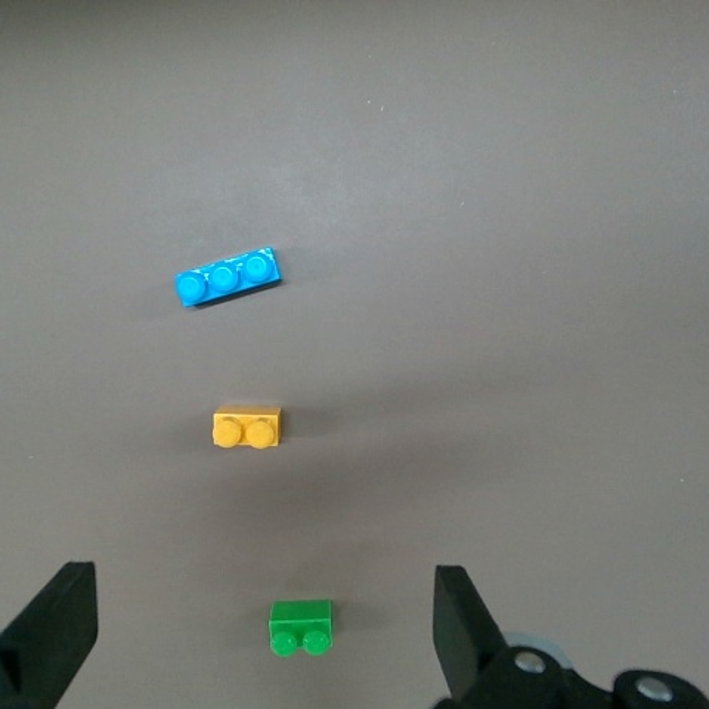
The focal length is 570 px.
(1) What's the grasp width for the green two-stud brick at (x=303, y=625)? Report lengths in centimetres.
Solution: 6.4
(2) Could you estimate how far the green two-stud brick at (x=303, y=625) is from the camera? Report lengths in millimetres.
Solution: 575
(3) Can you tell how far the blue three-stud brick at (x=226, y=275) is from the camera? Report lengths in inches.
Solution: 20.6
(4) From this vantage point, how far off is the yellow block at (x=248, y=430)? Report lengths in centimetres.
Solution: 54.2
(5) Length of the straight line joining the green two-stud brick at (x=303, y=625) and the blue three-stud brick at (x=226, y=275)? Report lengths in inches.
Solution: 14.0
